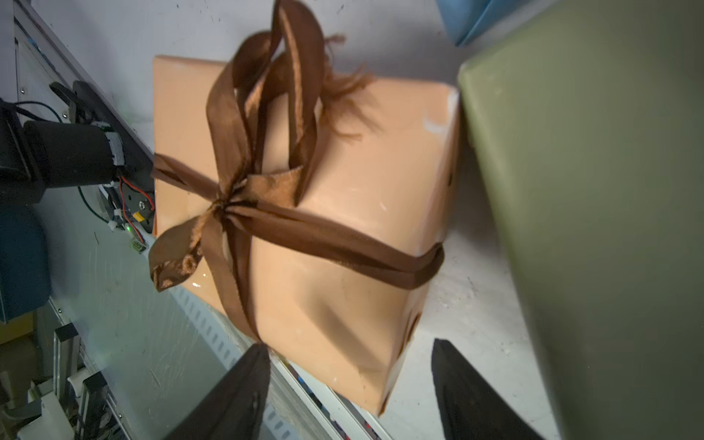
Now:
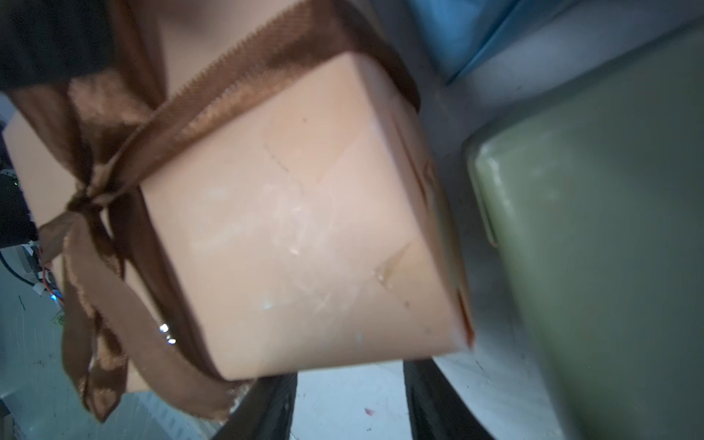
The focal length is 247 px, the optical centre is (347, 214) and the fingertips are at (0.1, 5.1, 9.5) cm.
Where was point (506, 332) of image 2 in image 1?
[493, 253]
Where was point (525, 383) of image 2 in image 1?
[506, 294]
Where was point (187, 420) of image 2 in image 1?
[228, 334]
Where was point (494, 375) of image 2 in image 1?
[481, 288]
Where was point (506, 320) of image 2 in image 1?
[494, 243]
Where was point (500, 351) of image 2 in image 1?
[487, 269]
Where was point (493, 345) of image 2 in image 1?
[482, 264]
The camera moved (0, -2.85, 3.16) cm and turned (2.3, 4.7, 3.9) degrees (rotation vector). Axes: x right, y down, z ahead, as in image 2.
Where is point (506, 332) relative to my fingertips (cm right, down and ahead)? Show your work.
In image 1: (493, 253)
Lens distortion: small
Corrected for the turn = (493, 253) rotated by (-2.3, -4.7, -3.9) degrees = (470, 252)
Disparity in y = 252 − 332 = -80 px
Pixels from centre = 252 − 214 = 38 px
Depth = (focal length × move down − pixels from centre × move ahead) ÷ disparity = (247 × (-2.85) − 38 × 3.16) ÷ (-80) = (-703.95 − 120.08) ÷ (-80) = -824.03 ÷ (-80) = 10.3 cm
Right of the camera ≈ 6.6 cm
Down from the camera ≈ 4.6 cm
Offset = (right, down, depth) − fingertips = (6.6, 4.6, 10.3) − (0.1, 5.1, 9.5) = (6.5, -0.5, 0.8) cm
Between the fingers? no
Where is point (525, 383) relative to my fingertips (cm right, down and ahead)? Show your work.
In image 1: (506, 294)
Lens distortion: small
Corrected for the turn = (506, 294) rotated by (-2.3, -4.7, -3.9) degrees = (486, 291)
Disparity in y = 291 − 383 = -92 px
Pixels from centre = 291 − 214 = 77 px
Depth = (focal length × move down − pixels from centre × move ahead) ÷ disparity = (247 × (-2.85) − 77 × 3.16) ÷ (-92) = (-703.95 − 243.32) ÷ (-92) = -947.27 ÷ (-92) = 10.3 cm
Right of the camera ≈ 7.4 cm
Down from the camera ≈ 6.6 cm
Offset = (right, down, depth) − fingertips = (7.4, 6.6, 10.3) − (0.1, 5.1, 9.5) = (7.3, 1.5, 0.8) cm
Between the fingers? no
